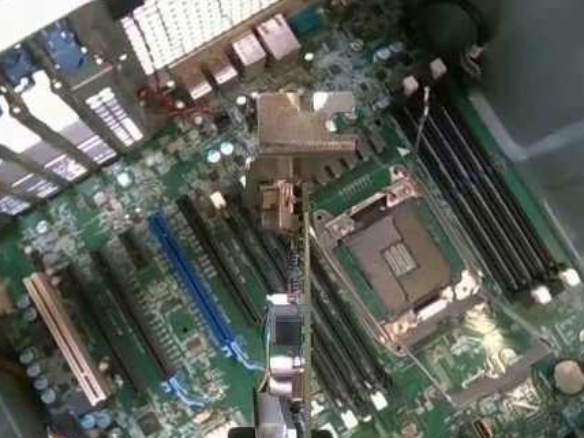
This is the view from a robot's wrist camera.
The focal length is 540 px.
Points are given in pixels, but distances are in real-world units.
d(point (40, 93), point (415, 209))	22.0 cm.
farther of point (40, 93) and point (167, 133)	Point (167, 133).
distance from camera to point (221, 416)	31.1 cm.
